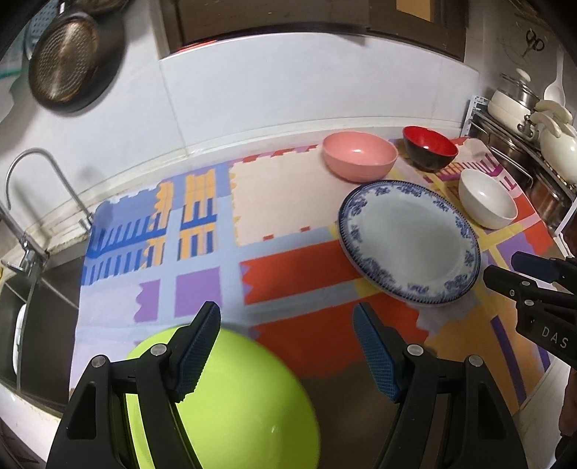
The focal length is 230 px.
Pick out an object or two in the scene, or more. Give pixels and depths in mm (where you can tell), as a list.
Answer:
- sink (41, 328)
- bowl (230, 401): 164 mm
- counter (297, 368): 190 mm
- colourful patterned mat (200, 260): 283 mm

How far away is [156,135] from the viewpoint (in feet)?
1.140

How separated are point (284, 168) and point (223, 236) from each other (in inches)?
6.69

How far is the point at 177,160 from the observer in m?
0.391

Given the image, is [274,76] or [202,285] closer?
[202,285]

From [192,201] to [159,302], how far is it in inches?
7.36

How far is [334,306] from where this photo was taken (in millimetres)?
231

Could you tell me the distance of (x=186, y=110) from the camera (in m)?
0.334

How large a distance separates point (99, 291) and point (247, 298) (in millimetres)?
250

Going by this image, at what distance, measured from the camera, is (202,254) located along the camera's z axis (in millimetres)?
288

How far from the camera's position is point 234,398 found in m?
0.165

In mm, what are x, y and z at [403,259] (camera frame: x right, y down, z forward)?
(146, 30, 261)

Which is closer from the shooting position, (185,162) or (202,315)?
(202,315)

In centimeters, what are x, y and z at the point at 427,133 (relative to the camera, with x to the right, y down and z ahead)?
(29.9, -22.0, 38.8)

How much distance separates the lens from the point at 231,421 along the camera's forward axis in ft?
0.499

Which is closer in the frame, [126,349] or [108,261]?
[126,349]

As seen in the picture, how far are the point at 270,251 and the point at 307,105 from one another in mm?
296

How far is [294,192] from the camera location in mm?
354
